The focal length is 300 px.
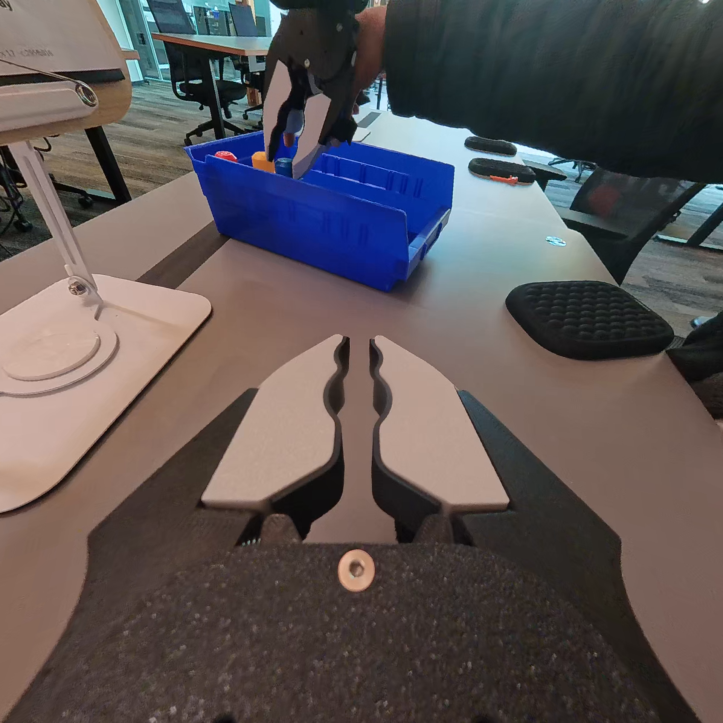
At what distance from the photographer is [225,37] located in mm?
2689

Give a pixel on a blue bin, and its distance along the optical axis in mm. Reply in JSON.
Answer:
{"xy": [332, 219], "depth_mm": 331}

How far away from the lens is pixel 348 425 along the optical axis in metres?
0.244

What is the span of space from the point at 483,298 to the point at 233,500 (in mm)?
394

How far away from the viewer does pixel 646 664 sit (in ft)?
0.143

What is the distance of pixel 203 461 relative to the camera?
7.1cm

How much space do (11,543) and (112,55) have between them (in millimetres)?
332

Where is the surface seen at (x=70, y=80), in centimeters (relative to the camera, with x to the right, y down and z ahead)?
(-18.3, -17.6, 19.0)

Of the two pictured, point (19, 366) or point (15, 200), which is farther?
point (15, 200)

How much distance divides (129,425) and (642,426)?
0.429m

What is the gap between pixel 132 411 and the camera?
0.232 meters

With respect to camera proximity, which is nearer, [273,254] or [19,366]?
[19,366]

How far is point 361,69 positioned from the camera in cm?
32.8

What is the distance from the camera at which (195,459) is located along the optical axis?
0.071m

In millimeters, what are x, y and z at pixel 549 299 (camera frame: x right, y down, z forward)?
(228, -75, 367)

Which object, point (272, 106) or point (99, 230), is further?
point (99, 230)

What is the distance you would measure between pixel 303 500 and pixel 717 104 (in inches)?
18.34

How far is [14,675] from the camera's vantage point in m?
0.137
